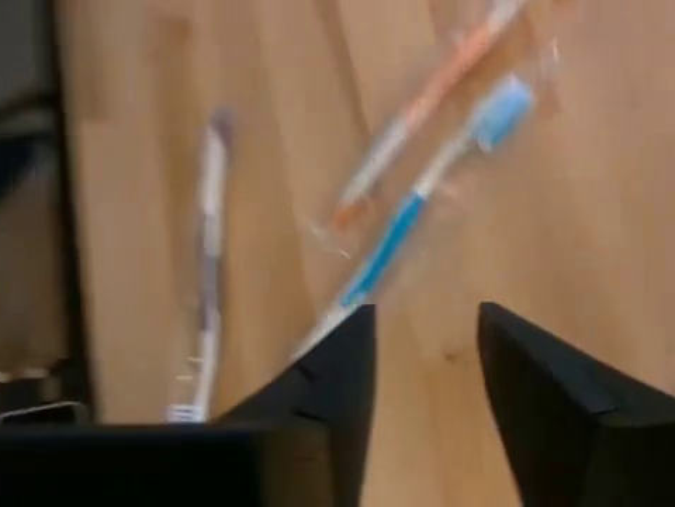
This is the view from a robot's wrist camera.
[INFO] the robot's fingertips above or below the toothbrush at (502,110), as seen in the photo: below
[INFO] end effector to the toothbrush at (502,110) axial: 4 inches
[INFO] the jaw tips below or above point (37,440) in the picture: above
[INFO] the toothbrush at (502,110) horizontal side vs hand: right
